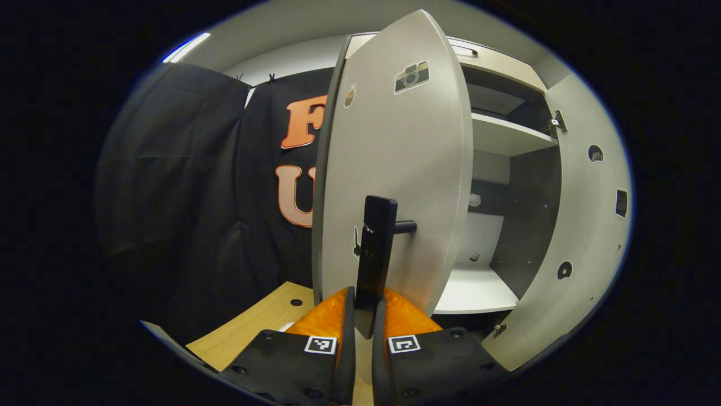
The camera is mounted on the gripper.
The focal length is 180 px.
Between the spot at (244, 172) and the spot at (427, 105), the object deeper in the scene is the spot at (244, 172).
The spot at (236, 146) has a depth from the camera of 70 centimetres.
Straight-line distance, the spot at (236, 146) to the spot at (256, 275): 77 centimetres.
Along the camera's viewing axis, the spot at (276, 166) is 68 centimetres out.
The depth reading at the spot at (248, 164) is 70 centimetres.
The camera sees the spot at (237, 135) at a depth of 69 centimetres.
